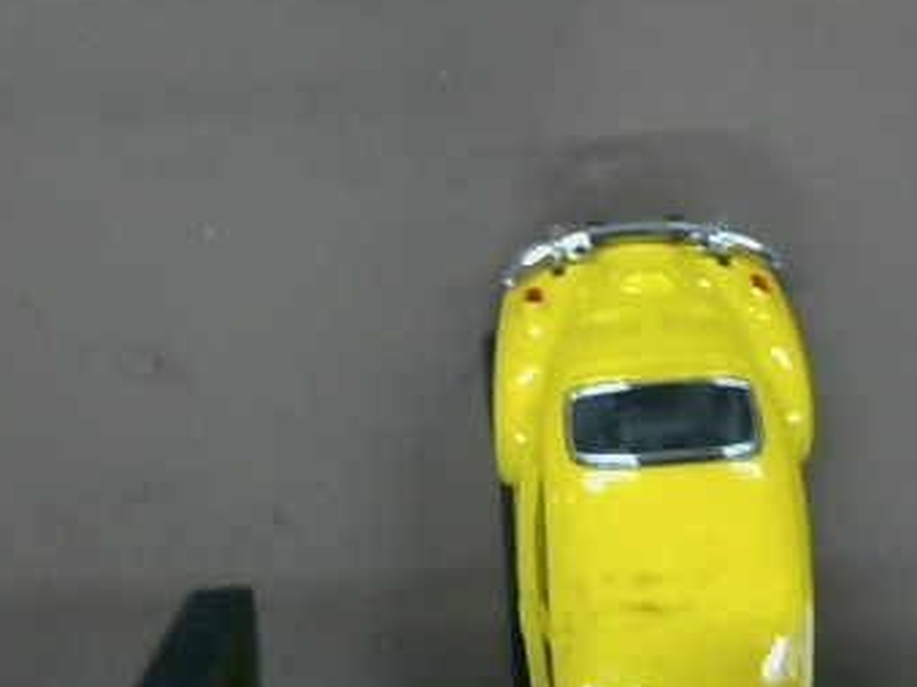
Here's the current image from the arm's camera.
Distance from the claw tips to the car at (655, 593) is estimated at 0.2 in.
